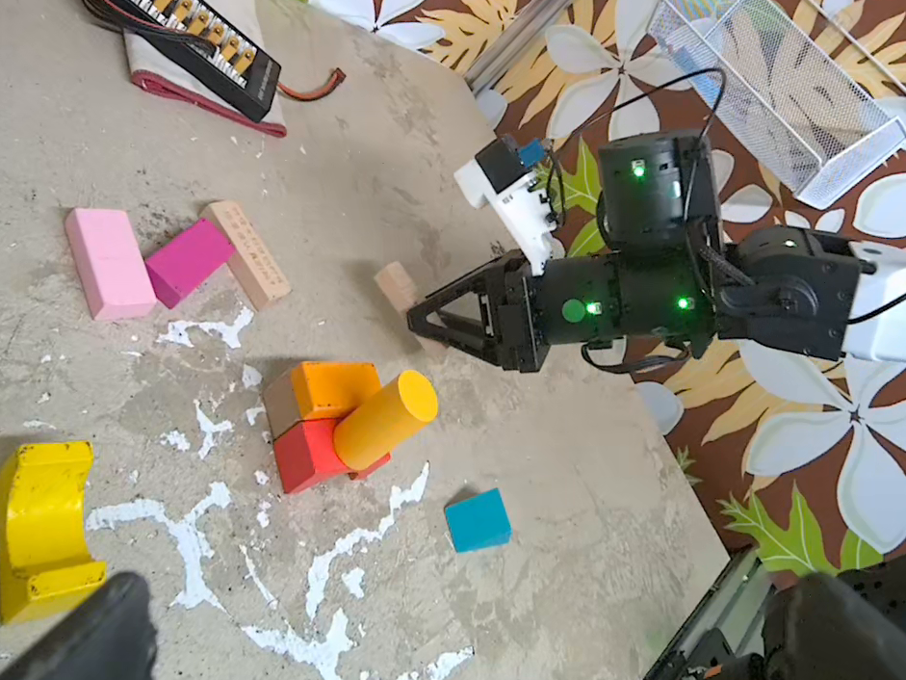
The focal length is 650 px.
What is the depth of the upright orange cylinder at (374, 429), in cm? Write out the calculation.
True size ~ 6.5 cm
Opposite edges: (340, 458), (430, 383)
Apparent size = sqrt((430 - 340)**2 + (458 - 383)**2) = 117 px
Depth = focal length * true size / apparent size = 650 * 6.5 / 117 = 36.1 cm
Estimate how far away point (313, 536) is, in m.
0.367
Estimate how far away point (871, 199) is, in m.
0.725
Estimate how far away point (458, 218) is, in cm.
71.5
